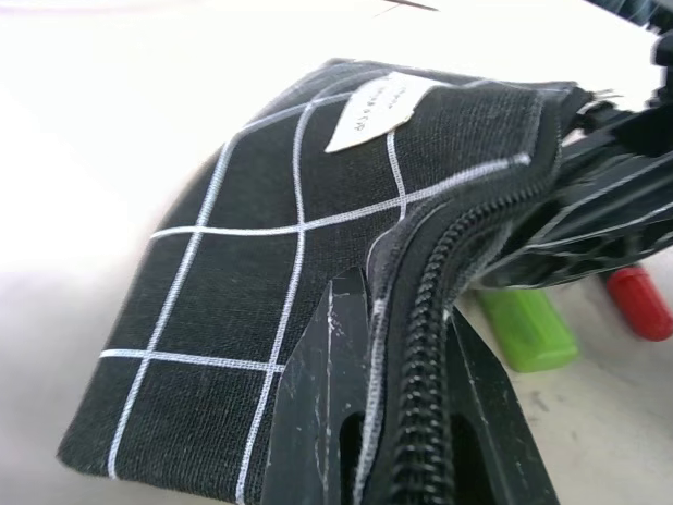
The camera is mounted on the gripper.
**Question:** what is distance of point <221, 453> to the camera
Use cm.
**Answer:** Around 9.5 centimeters.

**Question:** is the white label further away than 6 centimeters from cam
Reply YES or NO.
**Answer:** YES

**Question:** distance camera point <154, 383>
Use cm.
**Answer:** Somewhere near 10.9 centimeters.

